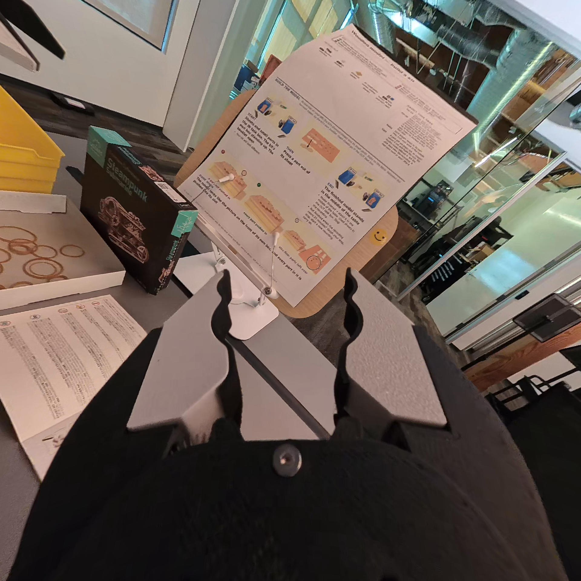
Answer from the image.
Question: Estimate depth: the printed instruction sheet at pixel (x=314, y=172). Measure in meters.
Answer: 0.370 m.

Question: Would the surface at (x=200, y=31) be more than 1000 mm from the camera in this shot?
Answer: Yes.

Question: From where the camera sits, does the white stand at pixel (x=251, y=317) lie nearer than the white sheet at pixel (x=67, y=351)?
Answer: No.

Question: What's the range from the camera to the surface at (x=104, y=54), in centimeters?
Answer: 220.5 cm.

